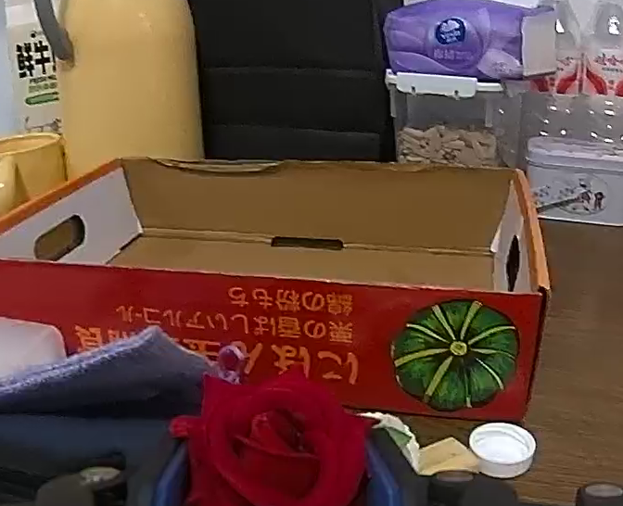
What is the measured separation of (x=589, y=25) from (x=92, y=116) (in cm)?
50.5

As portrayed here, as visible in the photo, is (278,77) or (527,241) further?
(278,77)

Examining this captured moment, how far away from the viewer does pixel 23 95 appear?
715mm

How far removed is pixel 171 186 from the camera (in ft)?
1.839

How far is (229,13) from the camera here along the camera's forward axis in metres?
0.689

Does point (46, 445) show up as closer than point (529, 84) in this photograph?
Yes

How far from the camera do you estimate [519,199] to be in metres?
0.440

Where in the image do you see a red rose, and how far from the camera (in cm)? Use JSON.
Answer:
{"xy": [281, 476], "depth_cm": 11.6}

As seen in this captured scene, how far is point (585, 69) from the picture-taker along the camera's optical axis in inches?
24.86

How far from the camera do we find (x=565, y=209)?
601mm

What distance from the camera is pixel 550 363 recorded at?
371 mm

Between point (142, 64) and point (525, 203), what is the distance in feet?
1.198

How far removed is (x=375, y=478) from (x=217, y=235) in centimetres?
46.8

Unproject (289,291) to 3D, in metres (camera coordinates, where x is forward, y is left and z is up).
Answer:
(0.315, 0.010, -0.018)

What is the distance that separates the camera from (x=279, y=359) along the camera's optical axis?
33.2 centimetres

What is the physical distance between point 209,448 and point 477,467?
7.49 inches

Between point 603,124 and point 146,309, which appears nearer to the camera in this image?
point 146,309

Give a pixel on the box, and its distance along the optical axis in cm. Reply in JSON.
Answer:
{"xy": [248, 300], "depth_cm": 32.2}

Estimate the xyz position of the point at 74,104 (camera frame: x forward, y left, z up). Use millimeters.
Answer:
(608, 220, 141)
